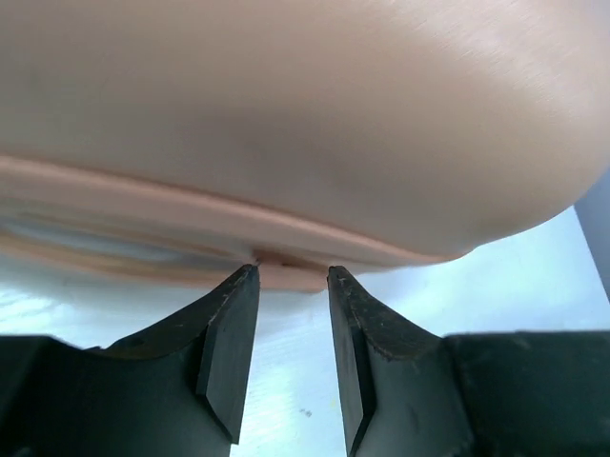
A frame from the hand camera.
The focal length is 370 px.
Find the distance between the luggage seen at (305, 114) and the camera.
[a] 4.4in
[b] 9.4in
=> a
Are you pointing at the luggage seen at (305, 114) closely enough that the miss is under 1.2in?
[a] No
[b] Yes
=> a
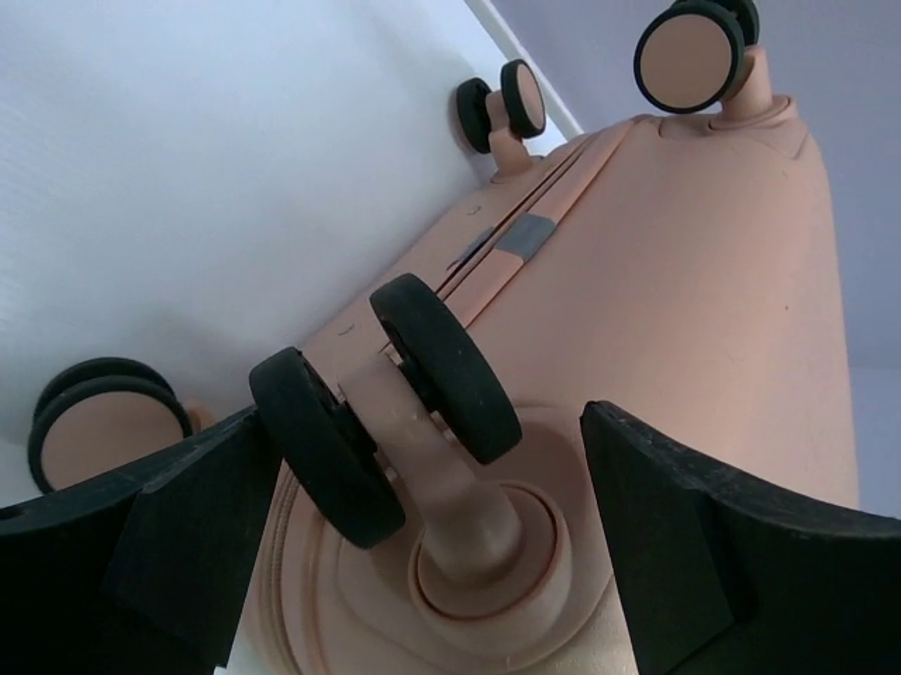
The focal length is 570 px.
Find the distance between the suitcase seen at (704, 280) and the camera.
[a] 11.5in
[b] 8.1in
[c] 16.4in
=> b
